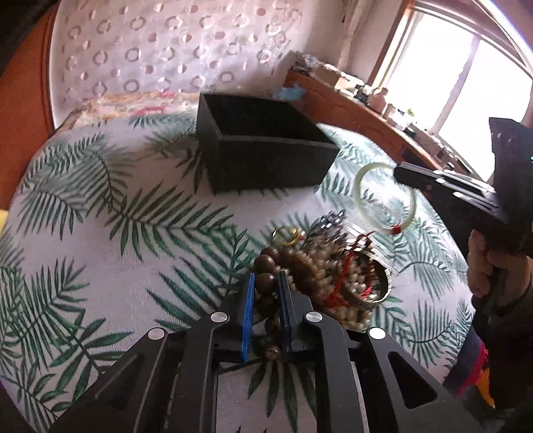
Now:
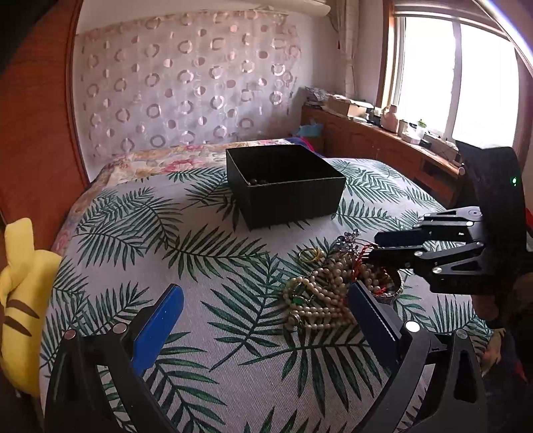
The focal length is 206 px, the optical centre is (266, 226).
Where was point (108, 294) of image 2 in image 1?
[43, 273]
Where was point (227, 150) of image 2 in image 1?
[202, 95]
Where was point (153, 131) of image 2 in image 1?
[128, 75]
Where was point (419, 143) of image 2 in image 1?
[403, 130]
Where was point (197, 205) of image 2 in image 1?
[155, 156]
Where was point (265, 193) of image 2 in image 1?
[241, 149]
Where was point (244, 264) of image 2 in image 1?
[203, 240]
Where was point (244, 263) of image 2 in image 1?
[203, 239]
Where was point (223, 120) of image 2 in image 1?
[203, 70]
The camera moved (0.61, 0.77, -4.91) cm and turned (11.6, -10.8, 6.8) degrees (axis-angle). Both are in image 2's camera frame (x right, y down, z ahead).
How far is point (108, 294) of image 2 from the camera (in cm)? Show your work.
Match in image 1: (43, 273)
Lens distortion: too large to triangulate
Estimated depth: about 15.1 cm
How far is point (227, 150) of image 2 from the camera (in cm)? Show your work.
Match in image 1: (202, 95)
Lens distortion: too large to triangulate
Estimated depth: about 28.9 cm
